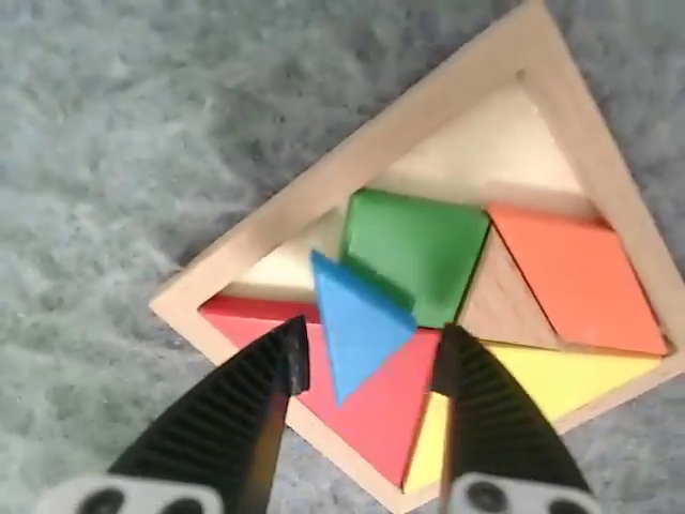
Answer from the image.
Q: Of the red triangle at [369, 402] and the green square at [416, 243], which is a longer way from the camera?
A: The farther one is the red triangle.
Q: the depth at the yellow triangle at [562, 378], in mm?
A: Roughly 148 mm.
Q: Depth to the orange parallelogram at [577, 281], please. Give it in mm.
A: Depth: 132 mm.
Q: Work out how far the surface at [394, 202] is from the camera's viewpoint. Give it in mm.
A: The depth is 122 mm.
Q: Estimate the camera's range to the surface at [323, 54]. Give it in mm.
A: 112 mm, roughly.
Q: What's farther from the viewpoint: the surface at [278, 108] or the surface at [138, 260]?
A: Farther: the surface at [138, 260]
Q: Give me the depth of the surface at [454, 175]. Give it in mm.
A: Roughly 125 mm from the viewpoint.
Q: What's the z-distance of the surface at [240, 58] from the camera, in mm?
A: Close to 113 mm.
